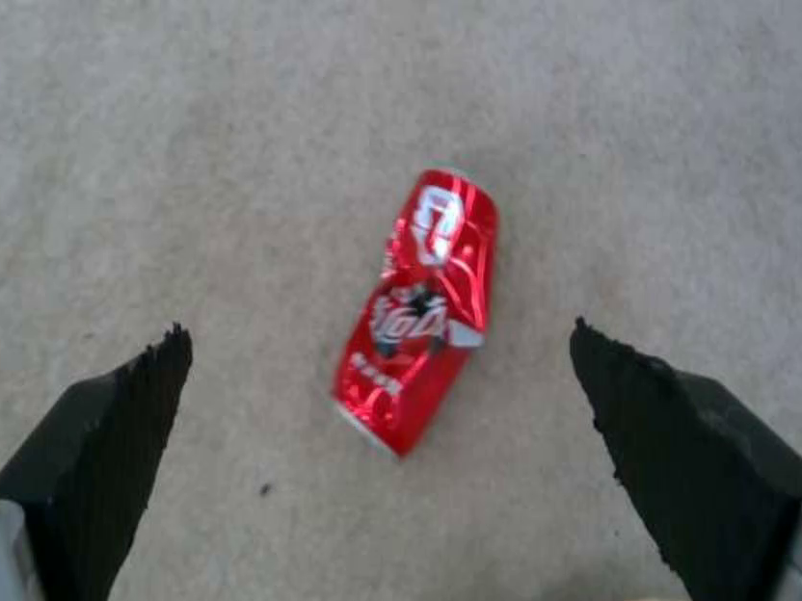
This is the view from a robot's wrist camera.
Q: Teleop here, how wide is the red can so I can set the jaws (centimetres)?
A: 6.8 centimetres
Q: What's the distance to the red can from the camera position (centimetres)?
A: 27.2 centimetres
